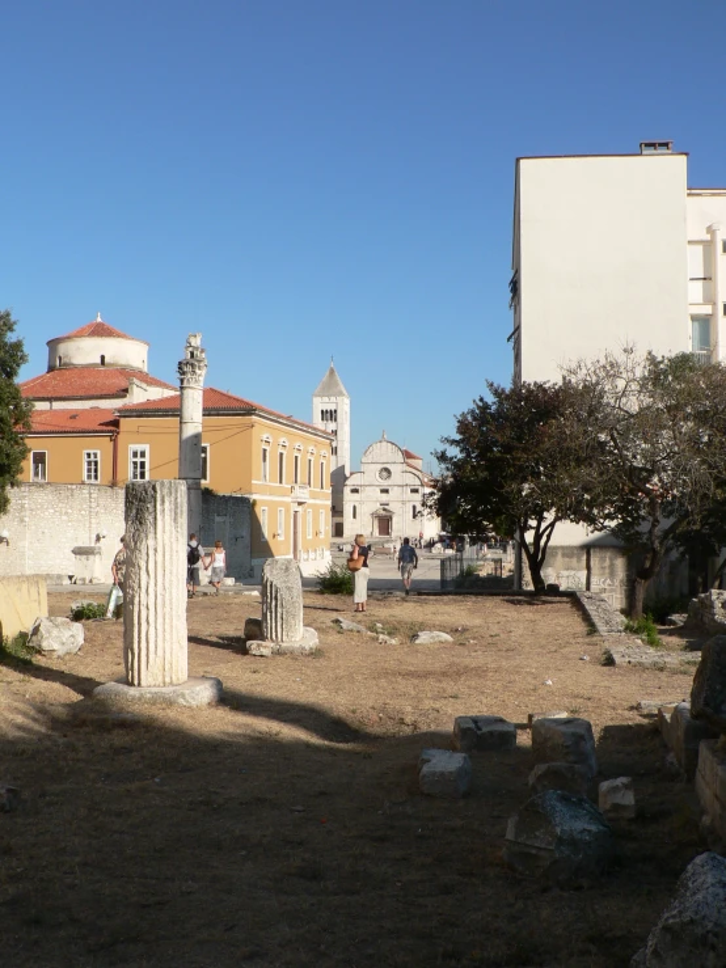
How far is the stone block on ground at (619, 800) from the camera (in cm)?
576.2
